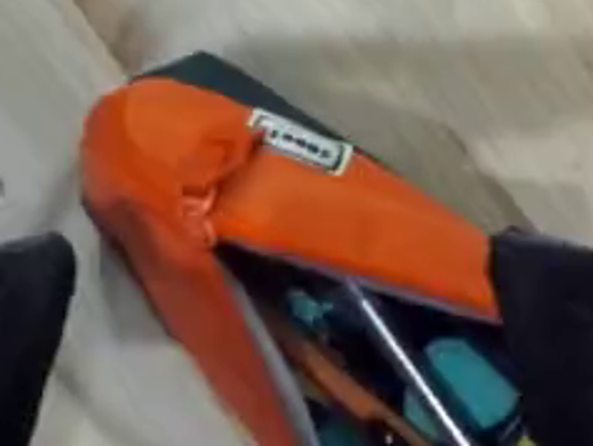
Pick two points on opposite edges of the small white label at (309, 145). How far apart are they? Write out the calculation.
Real size ≈ 3.8 cm
Opposite edges: (247, 121), (350, 162)
Size in pixels = sqrt((350 - 247)^2 + (162 - 121)^2) = 111 px
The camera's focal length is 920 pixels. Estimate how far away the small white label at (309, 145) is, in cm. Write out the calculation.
Depth = focal length * real size / size in pixels = 920 * 3.8 / 111 = 31.5 cm
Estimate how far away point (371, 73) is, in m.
0.35
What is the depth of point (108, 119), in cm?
30.3
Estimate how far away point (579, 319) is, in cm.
15.0
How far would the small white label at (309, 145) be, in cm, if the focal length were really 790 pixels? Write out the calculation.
Depth = focal length * real size / size in pixels = 790 * 3.8 / 111 = 27.0 cm
